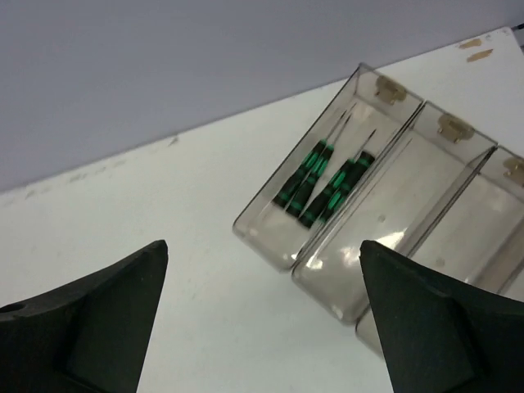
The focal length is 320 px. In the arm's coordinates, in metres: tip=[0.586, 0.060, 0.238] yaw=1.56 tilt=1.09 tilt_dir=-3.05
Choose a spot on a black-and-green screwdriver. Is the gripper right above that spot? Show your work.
Black-and-green screwdriver: at (291, 184)
Where the gripper would land: (304, 267)
Gap right in the picture ≈ -0.011 m
Gap up in the picture ≈ 0.102 m
Picture right, in the arm's axes = (cos(yaw), sin(yaw)) = (cos(1.56), sin(1.56)) = (0.011, 1.000)
Picture up, in the arm's axes = (-sin(yaw), cos(yaw)) = (-1.000, 0.011)
Move = gap right * picture right + gap up * picture up = -0.011 * (0.011, 1.000) + 0.102 * (-1.000, 0.011) = (-0.102, -0.010) m
Goal = tip + move = (0.586, 0.060) + (-0.102, -0.010) = (0.484, 0.050) m
Distance to move = sqrt((-0.102)^2 + (-0.010)^2) = 0.102 m
Lined up (within 0.02 m)? 0.102 >= 0.02, so no
